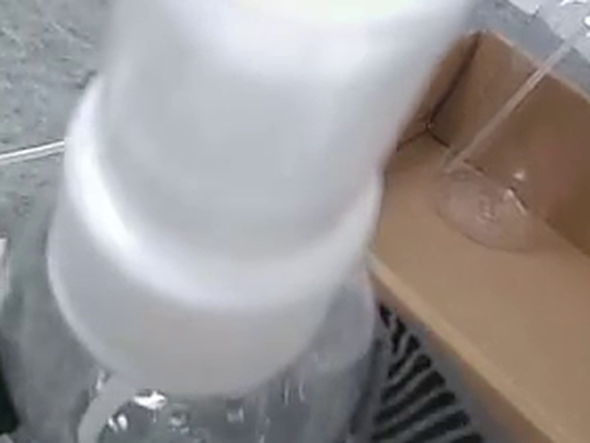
- distance from camera to the surface at (50, 383)?
- The depth is 10.6 centimetres.
- For the surface at (181, 404) and the surface at (501, 319), which is farther from the camera?
- The surface at (501, 319) is further.
- The surface at (34, 134) closer than the surface at (148, 248)?
- No.
- Where along the depth axis is the surface at (501, 171), counting from the camera?
- Roughly 33.2 centimetres from the viewpoint.
